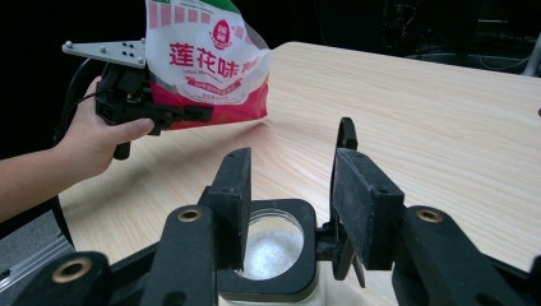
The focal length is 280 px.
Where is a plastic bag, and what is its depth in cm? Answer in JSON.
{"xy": [207, 52], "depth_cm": 31.2}
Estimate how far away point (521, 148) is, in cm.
31.0
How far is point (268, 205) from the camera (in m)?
0.22
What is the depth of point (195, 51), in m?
0.31
